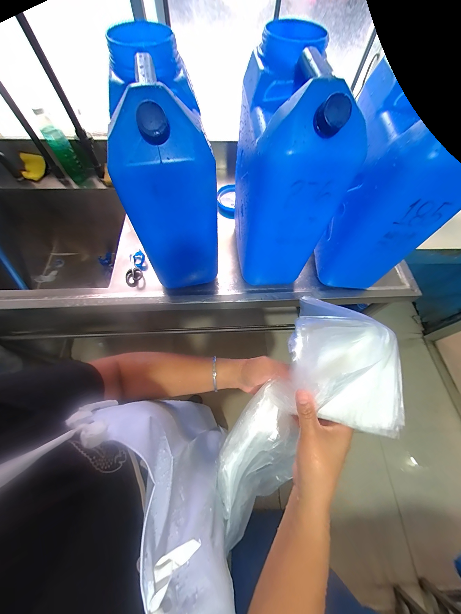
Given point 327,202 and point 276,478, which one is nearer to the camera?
point 327,202

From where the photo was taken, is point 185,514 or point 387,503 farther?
point 387,503

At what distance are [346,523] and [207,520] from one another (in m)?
1.256

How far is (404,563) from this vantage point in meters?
0.999

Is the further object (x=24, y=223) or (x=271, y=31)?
(x=24, y=223)

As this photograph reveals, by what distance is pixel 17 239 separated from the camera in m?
0.988

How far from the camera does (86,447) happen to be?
192 mm

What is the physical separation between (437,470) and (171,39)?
6.684ft

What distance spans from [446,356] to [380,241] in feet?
5.229

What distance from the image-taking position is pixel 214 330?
2.967 ft

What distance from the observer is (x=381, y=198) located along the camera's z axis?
1.319 ft

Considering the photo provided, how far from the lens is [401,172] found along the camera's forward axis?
0.354 metres

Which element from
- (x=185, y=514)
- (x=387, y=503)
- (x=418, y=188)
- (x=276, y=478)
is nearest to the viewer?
(x=185, y=514)

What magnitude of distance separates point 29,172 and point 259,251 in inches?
38.38

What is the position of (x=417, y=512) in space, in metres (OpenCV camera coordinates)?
(1.022, 1.120, 1.196)

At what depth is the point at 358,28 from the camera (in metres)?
0.637

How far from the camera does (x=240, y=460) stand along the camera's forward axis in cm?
33.8

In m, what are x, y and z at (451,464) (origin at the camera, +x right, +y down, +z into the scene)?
(1.222, 0.875, 1.214)

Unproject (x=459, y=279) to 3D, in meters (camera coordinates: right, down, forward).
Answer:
(1.325, -0.162, 1.269)

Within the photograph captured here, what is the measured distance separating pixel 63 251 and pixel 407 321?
85.49 inches

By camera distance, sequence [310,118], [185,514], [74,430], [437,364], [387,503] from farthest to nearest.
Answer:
[437,364] > [387,503] > [310,118] > [185,514] > [74,430]

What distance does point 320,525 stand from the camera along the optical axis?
22.8cm

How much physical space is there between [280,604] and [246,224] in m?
0.572
